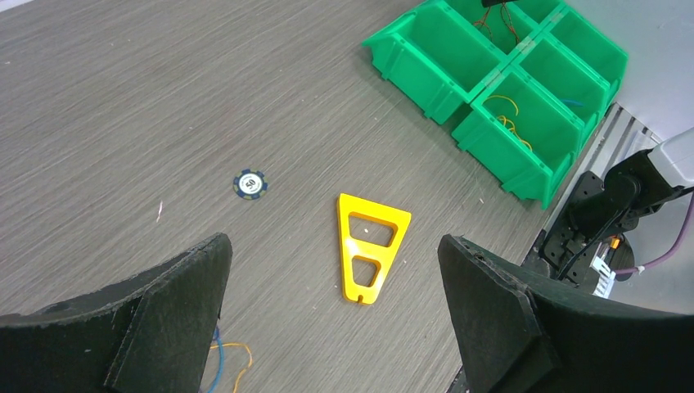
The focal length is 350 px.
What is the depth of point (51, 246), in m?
0.353
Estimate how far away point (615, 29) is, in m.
0.621
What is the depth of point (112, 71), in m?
0.441
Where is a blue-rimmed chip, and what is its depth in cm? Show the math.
Pixel: (249, 180)
Edge pixels: (234, 184), (267, 184)
Size in the image = 267 − 234 = 33 px
Real size ≈ 3.9 cm
Distance = focal length × real size / size in the image = 350 × 3.9 / 33 = 41.4 cm
